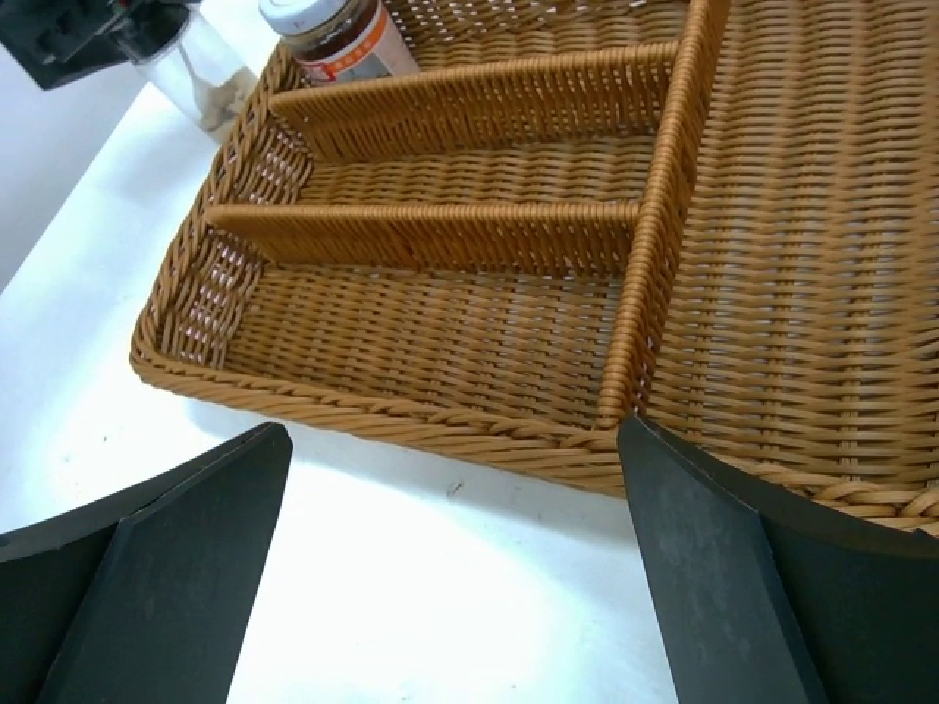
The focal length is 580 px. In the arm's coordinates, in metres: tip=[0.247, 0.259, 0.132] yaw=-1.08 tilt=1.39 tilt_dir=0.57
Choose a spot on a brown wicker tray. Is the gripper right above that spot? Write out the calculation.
Brown wicker tray: at (514, 370)
Where the gripper would land: (576, 522)
Error right in the image ≈ -0.020 m
Error up in the image ≈ 0.071 m
Image right, in the arm's axes = (cos(yaw), sin(yaw)) = (cos(-1.08), sin(-1.08)) = (0.471, -0.882)
Image up, in the arm's axes = (-sin(yaw), cos(yaw)) = (0.882, 0.471)
Move = error right * image right + error up * image up = -0.020 * (0.471, -0.882) + 0.071 * (0.882, 0.471) = (0.053, 0.051) m
New position = tip + move = (0.247, 0.259) + (0.053, 0.051) = (0.300, 0.310) m
Length of the move = sqrt(0.053^2 + 0.051^2) = 0.074 m
Lined up (within 0.02 m)? 0.074 >= 0.02, so no
